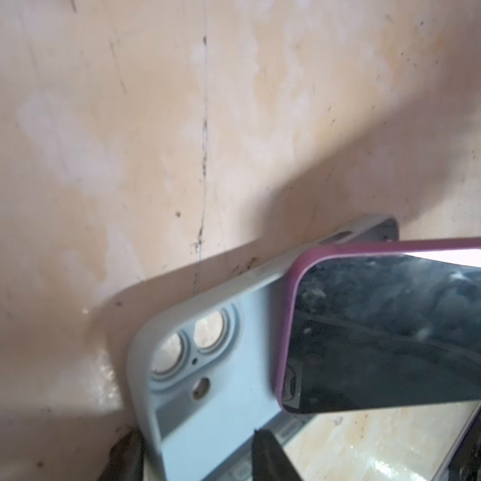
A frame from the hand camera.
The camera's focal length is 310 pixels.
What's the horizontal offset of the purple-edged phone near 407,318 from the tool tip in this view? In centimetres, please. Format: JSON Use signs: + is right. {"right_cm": 7.5}
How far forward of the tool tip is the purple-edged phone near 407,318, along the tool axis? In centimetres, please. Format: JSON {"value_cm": 3.0}
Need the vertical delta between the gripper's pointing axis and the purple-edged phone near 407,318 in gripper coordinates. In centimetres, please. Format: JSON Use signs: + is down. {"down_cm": -2.4}
